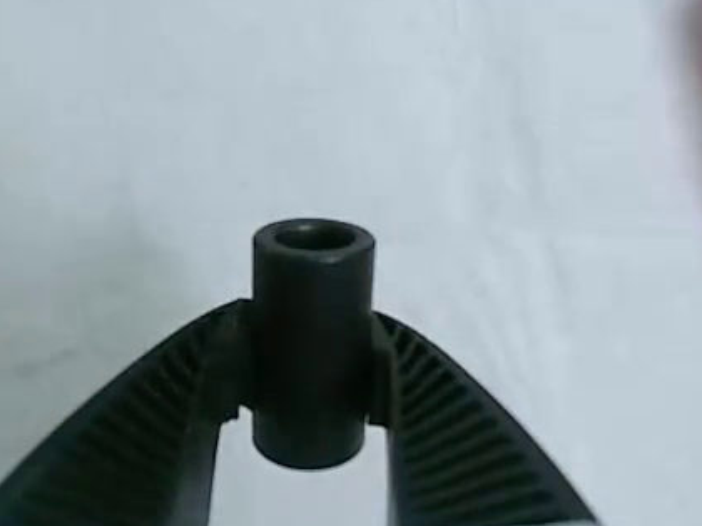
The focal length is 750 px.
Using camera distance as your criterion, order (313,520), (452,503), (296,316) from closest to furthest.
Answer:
(452,503) → (296,316) → (313,520)

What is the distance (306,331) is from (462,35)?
0.436 ft

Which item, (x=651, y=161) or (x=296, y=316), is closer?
(x=296, y=316)

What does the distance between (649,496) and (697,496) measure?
0.012 meters

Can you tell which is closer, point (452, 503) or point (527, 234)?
point (452, 503)

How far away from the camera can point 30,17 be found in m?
0.225

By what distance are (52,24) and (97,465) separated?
17.4cm

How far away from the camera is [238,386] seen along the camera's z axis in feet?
0.415

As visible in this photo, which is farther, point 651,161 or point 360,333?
point 651,161

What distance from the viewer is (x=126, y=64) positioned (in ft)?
0.727

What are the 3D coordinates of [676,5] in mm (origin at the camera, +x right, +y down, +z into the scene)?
(97, -77, 224)

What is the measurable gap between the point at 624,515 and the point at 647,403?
0.095ft

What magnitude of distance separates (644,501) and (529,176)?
0.090 m

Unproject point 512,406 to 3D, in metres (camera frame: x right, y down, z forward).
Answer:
(0.042, 0.038, 0.202)

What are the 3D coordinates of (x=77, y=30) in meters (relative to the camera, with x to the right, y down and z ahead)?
(-0.083, -0.070, 0.224)

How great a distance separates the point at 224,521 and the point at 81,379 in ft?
0.176

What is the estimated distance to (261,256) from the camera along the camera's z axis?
0.125 metres

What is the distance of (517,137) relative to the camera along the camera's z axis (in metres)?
0.217

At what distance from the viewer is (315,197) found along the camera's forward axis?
0.213 metres

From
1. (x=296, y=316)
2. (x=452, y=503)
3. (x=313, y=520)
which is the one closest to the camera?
(x=452, y=503)

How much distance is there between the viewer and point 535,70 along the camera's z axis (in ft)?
0.723

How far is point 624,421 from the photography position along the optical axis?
0.201 metres

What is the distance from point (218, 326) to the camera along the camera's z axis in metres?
0.127
